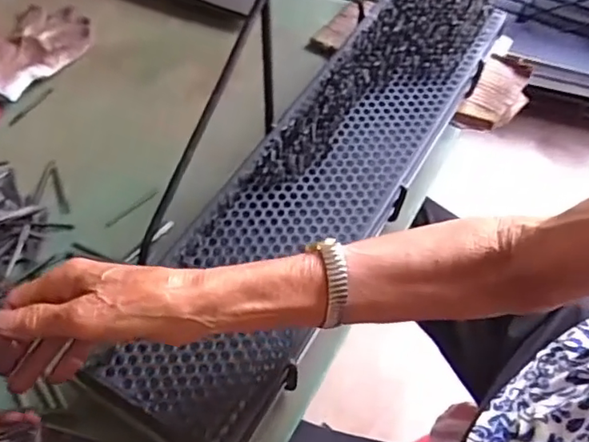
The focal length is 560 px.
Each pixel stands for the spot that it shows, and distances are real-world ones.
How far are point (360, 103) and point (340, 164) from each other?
82mm

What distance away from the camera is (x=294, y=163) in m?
0.547

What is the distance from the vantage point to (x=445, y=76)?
0.630 metres

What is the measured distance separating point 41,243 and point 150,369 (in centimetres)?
21.8

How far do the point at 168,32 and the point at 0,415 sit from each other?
561 mm

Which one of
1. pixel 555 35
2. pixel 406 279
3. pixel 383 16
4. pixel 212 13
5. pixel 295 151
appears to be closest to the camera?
pixel 406 279

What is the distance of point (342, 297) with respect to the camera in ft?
1.303

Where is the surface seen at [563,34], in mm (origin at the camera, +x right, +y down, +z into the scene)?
(678, -470, 1450)

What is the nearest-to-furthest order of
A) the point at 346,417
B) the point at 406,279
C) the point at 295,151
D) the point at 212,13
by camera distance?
the point at 406,279, the point at 295,151, the point at 212,13, the point at 346,417

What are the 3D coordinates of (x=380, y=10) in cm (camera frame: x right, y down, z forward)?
(10.3, -25.2, 68.5)

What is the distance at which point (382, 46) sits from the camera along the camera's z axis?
0.634m

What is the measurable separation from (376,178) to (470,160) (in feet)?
3.399

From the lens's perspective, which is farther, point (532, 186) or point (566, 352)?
point (532, 186)

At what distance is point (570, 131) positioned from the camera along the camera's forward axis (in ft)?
4.851

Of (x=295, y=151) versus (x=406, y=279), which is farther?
(x=295, y=151)

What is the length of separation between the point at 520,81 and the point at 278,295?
0.519 metres

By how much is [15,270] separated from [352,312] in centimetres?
35.7

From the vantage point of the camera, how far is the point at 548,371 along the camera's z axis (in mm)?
544

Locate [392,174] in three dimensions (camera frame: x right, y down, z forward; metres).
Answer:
(0.096, -0.045, 0.558)

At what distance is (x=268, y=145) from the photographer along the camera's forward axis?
56.3cm

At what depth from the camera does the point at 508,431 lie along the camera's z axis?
18.28 inches

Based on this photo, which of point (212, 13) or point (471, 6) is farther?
point (212, 13)

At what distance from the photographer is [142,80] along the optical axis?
2.481ft
